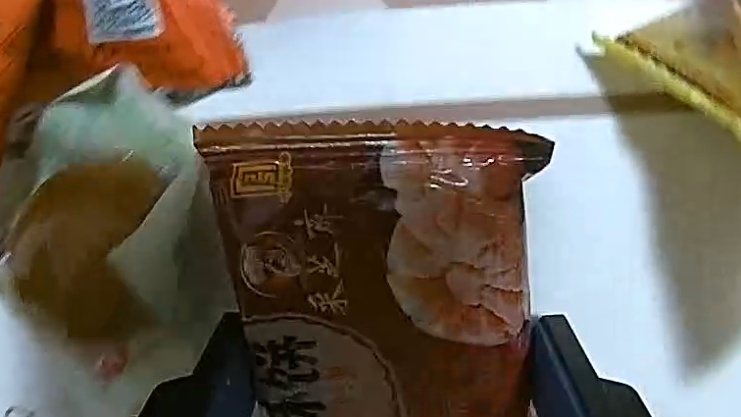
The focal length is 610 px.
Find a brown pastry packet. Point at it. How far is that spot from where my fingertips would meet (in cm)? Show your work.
Where the fingertips would meet: pixel (397, 338), depth ≈ 12.9 cm
Brown pastry packet: pixel (386, 320), depth ≈ 10.5 cm
Forward = object depth − fingertip depth = 10.5 − 12.9 = -2.4 cm
Right of the fingertips ≈ -0.2 cm
Down from the fingertips ≈ -1.0 cm
Straight-line distance = √(forward² + right² + down²) = √((-2.4)² + (-0.2)² + (-1.0)²) = 2.6 cm
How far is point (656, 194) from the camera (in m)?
0.12
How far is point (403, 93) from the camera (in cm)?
12.7
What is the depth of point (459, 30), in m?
0.12
